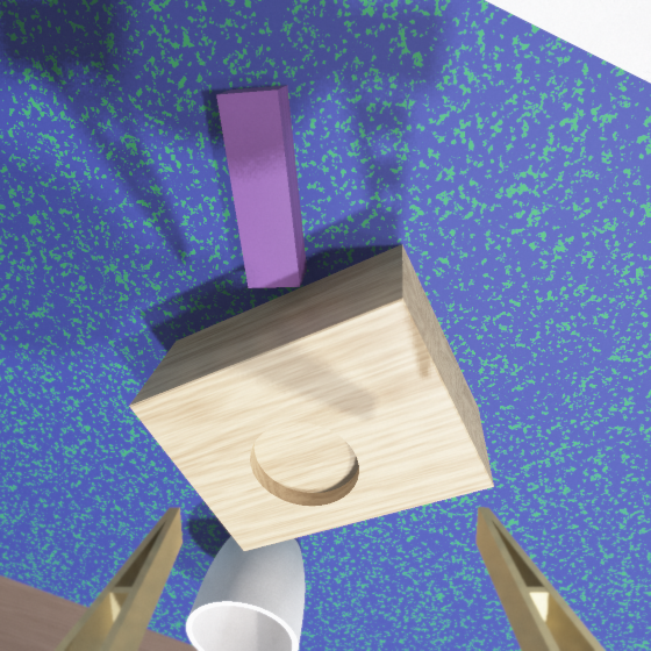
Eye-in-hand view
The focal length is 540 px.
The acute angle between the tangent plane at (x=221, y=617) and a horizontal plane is 86°.
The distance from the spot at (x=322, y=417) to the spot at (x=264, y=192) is 76 millimetres.
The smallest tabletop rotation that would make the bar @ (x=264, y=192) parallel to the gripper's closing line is 86°.
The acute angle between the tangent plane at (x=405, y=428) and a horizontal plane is 0°.
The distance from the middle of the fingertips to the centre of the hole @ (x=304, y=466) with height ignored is 35 millimetres.
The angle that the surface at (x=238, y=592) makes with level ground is 90°.
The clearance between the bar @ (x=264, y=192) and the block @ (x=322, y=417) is 6 millimetres.
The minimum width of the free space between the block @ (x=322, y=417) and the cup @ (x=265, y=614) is 30 millimetres.
